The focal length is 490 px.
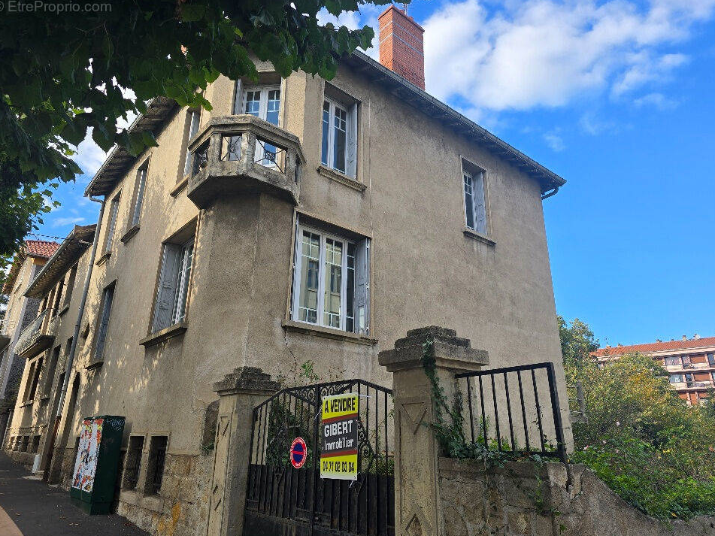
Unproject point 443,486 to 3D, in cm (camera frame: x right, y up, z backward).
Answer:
(65, -166, -376)

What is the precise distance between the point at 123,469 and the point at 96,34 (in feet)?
29.3

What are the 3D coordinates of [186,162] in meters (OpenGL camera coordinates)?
(-3.73, 2.32, -10.70)

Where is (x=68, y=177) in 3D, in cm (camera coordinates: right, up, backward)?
(-372, 116, -630)

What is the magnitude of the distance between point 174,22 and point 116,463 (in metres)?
9.20

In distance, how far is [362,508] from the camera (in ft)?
14.9

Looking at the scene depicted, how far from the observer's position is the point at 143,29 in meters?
3.76

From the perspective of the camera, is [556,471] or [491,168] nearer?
[556,471]

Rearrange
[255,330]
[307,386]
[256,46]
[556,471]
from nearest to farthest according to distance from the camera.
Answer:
[556,471]
[256,46]
[307,386]
[255,330]

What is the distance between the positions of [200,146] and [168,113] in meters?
4.32

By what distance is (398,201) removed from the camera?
10.6m

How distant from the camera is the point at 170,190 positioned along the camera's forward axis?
11.1 metres

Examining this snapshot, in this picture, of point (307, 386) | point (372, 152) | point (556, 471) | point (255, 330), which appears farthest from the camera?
point (372, 152)

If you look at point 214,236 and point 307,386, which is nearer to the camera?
point 307,386

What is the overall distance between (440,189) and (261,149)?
456 cm

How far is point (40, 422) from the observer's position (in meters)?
18.3

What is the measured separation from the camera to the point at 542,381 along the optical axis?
479 inches

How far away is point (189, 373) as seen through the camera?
8062 millimetres

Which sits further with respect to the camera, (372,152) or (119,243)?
(119,243)

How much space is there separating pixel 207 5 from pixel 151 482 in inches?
331

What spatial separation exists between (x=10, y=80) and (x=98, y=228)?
13899 millimetres

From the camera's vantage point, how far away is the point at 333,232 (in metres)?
9.48

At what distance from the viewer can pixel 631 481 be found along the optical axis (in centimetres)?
516
